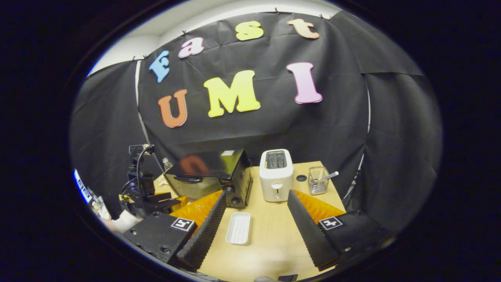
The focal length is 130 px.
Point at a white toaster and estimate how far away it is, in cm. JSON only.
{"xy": [275, 165], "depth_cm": 45.4}
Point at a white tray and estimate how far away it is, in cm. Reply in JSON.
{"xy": [240, 220], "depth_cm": 37.2}
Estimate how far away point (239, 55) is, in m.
0.613
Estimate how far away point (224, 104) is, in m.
0.754
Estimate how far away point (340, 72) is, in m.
0.515
